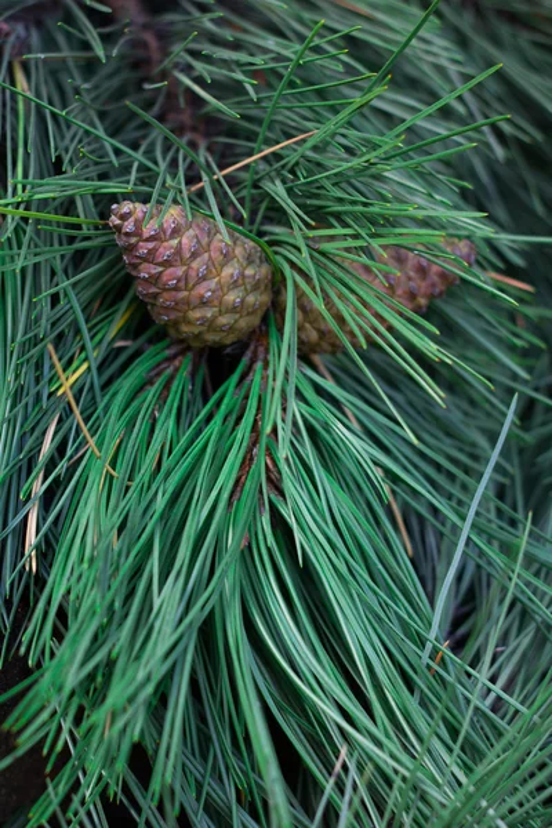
the spot at (334, 454) distance to camera (cm): 39
the pine cone located at (398, 287) range from camera (cm): 40
depth reading for the spot at (215, 315) (cm): 37
sensor-to-spot at (173, 33) distance (cm): 43
the spot at (185, 33) depth (cm): 42
